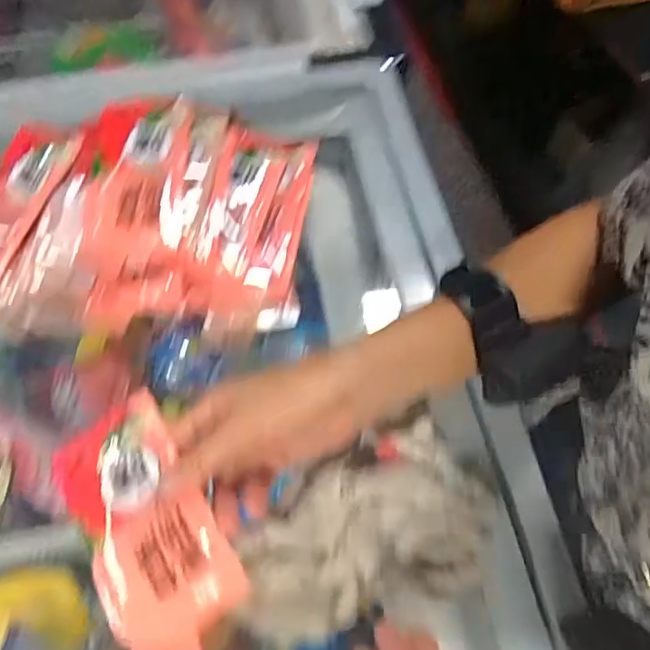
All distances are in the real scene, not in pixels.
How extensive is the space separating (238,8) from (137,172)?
28.00 inches

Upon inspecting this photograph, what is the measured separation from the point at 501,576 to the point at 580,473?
0.262ft

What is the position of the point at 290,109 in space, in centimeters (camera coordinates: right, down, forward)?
(-3.0, -18.8, 51.5)

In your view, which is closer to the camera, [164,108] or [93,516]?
[93,516]

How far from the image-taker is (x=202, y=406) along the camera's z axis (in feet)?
1.149

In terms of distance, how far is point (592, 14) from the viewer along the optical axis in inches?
38.72

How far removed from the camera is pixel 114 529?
1.100 ft

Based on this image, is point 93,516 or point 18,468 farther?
point 18,468

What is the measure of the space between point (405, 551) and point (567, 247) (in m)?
0.212

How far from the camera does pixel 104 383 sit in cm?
57.6

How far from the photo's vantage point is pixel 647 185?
0.324 metres

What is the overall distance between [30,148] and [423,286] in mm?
349

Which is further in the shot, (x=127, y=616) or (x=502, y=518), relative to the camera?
(x=502, y=518)

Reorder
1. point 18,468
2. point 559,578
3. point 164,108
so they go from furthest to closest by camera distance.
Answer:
point 18,468 > point 164,108 > point 559,578

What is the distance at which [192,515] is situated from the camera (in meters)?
0.326

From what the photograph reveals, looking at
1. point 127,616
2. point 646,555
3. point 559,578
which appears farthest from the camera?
point 559,578

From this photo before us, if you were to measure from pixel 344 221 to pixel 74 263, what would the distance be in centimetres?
22.0

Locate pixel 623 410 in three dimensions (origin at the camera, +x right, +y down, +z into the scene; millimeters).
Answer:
(146, 42, 289)

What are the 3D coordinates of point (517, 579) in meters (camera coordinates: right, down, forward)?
(0.114, 0.151, 0.350)

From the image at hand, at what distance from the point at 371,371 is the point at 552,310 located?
5.06 inches

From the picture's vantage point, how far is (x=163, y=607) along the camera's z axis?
311mm

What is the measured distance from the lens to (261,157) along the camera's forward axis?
1.580 feet

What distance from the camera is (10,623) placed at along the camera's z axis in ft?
1.612
